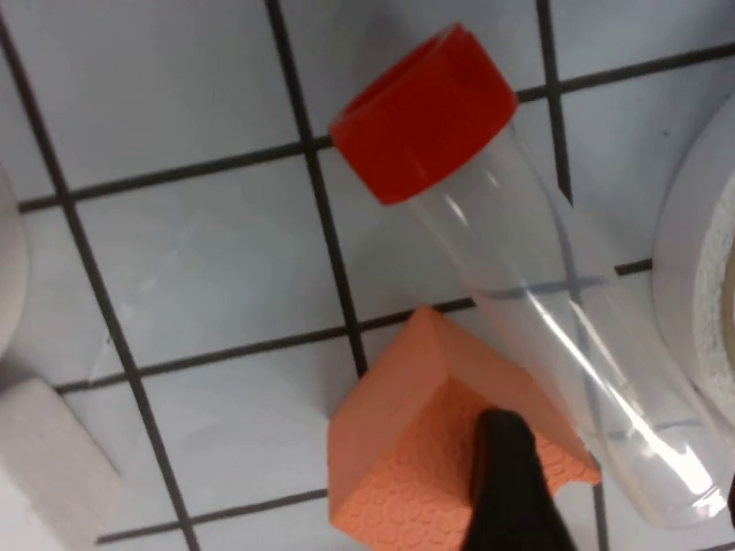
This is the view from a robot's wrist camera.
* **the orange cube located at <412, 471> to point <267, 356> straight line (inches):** 2.1
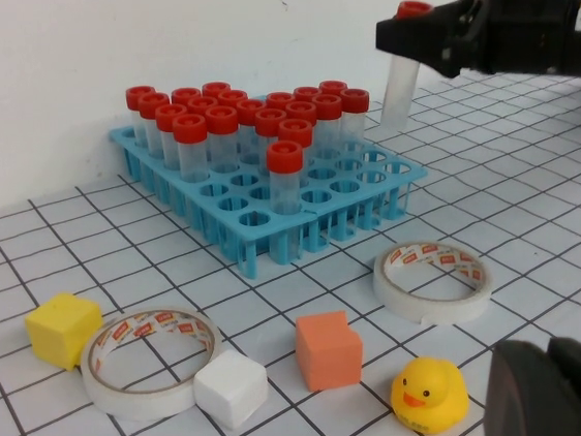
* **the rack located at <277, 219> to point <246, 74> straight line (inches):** 12.6
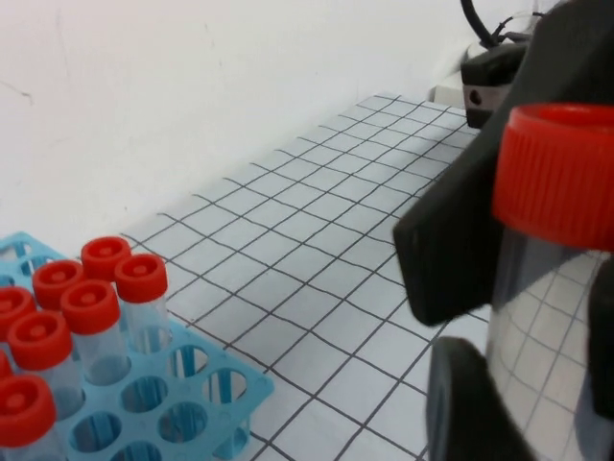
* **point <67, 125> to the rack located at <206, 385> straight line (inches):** 11.2
